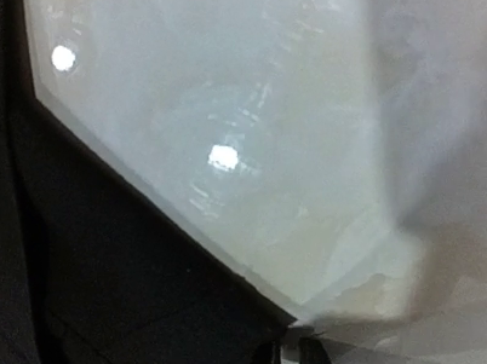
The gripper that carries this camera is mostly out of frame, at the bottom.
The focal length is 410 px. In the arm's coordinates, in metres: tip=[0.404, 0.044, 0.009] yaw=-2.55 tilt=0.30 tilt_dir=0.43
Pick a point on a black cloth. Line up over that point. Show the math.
Black cloth: pixel (61, 308)
Going straight down, the gripper lands at: (292, 353)
Error right in the picture ≈ -0.076 m
Error up in the picture ≈ -0.006 m (as if seen from straight overhead; perspective puts the point's pixel above the landing spot)
Picture right, in the arm's axes = (cos(yaw), sin(yaw)) = (cos(-2.55), sin(-2.55)) = (-0.830, -0.558)
Picture up, in the arm's axes = (-sin(yaw), cos(yaw)) = (0.558, -0.830)
Move = error right · picture right + error up · picture up = -0.076 · (-0.830, -0.558) + (-0.006) · (0.558, -0.830) = (0.060, 0.047) m
Goal = tip + move = (0.404, 0.044) + (0.060, 0.047) = (0.464, 0.091) m
Distance to move = √(0.060² + 0.047²) = 0.076 m
Already lined up (within 0.02 m)? 0.076 ≥ 0.02, so no
